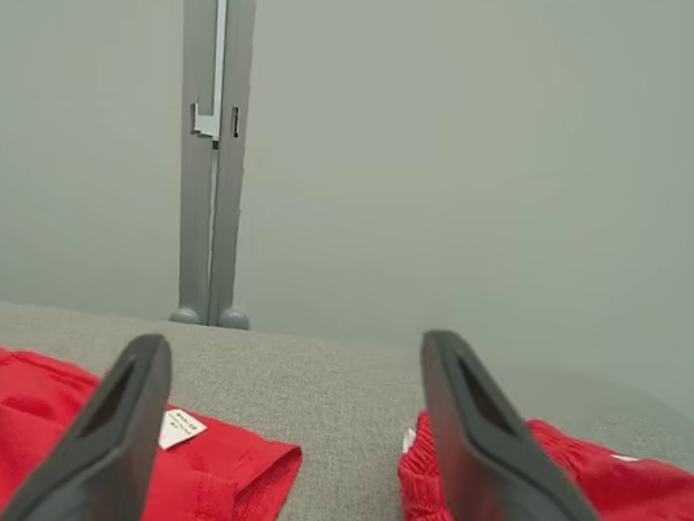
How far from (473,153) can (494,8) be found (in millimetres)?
136

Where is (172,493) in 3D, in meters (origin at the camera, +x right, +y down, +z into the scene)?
(-0.080, 0.107, 0.278)

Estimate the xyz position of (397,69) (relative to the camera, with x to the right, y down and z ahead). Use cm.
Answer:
(4.6, -18.2, 62.6)

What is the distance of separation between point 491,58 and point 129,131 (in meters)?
0.36

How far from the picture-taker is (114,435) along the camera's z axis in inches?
3.19

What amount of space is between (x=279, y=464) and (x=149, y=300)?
1.334ft

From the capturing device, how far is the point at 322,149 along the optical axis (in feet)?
2.12

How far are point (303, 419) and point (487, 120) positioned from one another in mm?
397

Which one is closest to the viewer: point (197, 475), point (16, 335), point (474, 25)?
point (197, 475)

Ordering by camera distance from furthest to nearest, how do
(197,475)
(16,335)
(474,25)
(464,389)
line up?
(474,25)
(16,335)
(197,475)
(464,389)

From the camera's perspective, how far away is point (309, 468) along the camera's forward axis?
0.34 metres

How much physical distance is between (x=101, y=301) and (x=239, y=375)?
336 millimetres

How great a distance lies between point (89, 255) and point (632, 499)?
554mm

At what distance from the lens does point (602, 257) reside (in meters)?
0.73

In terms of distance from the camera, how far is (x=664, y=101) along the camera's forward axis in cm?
66.4

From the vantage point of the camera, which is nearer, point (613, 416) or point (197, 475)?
point (197, 475)

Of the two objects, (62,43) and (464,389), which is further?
(62,43)

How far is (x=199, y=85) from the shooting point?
0.60 metres

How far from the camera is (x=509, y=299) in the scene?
0.74 meters

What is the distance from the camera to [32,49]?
0.57 m

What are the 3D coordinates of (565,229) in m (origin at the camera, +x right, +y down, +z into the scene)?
(0.230, -0.032, 0.711)

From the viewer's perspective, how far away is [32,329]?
435 millimetres

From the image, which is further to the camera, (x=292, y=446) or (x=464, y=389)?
(x=292, y=446)
